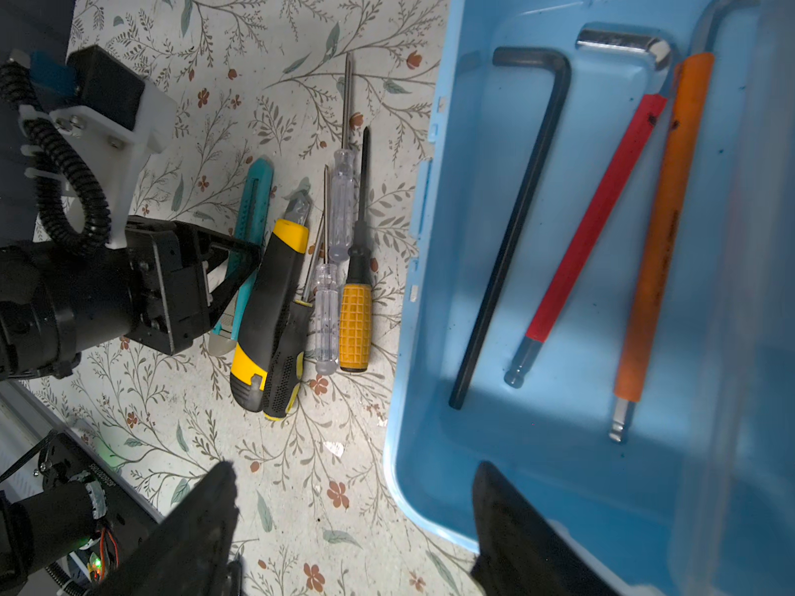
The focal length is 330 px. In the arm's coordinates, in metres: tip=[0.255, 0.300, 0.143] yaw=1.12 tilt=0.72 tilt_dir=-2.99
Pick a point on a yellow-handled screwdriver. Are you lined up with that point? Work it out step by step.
Yellow-handled screwdriver: pixel (357, 292)
Going straight down, the gripper lands at: (426, 412)
Error right in the image ≈ -0.052 m
Error up in the image ≈ 0.063 m
Image right, in the arm's axes = (cos(yaw), sin(yaw)) = (cos(1.12), sin(1.12)) = (0.436, 0.900)
Image up, in the arm's axes = (-sin(yaw), cos(yaw)) = (-0.900, 0.436)
Move = error right × image right + error up × image up = -0.052 × (0.436, 0.900) + 0.063 × (-0.900, 0.436) = (-0.079, -0.019) m
Goal = tip + move = (0.255, 0.300) + (-0.079, -0.019) = (0.176, 0.281) m
Length of the move = √((-0.079)² + (-0.019)²) = 0.081 m
Lined up (within 0.02 m)? 0.081 ≥ 0.02, so no
